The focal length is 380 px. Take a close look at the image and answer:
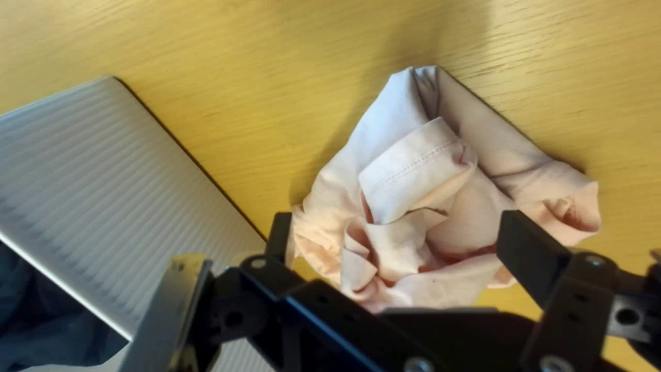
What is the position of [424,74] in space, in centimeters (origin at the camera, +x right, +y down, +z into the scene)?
(6.4, -7.6, 25.6)

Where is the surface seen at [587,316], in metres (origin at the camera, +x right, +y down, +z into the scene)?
(0.058, 0.029, 0.086)

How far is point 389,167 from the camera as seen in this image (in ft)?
0.814

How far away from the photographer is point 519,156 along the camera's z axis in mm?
277

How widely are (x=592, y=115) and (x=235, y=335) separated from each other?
0.870ft

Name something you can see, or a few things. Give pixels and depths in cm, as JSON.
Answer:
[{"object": "T-shirt", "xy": [438, 191], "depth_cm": 25.3}]

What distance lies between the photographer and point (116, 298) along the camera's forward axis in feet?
0.774

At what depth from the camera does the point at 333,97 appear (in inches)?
11.31

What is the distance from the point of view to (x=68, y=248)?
22.4 centimetres

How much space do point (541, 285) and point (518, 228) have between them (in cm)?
2.4

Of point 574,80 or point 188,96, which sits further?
point 188,96

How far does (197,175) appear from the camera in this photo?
1.133ft

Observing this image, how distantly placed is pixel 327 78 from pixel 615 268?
21.5 centimetres

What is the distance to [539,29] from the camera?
23.4 cm

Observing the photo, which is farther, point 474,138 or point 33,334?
point 33,334

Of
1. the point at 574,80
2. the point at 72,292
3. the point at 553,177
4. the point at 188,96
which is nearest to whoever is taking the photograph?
the point at 72,292

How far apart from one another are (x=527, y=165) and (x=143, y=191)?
288mm

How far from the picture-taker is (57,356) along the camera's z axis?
33.4cm
